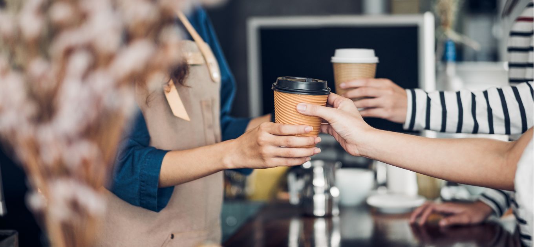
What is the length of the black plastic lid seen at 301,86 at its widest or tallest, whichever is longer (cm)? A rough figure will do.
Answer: 9 cm
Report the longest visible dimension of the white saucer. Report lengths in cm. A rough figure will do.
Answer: 15 cm
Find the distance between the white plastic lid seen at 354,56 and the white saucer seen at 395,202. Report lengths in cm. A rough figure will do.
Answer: 54 cm
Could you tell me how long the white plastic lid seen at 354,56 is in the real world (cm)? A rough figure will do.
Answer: 9 cm
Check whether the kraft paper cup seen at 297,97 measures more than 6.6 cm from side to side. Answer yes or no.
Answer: yes
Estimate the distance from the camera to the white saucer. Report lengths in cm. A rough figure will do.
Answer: 146 cm
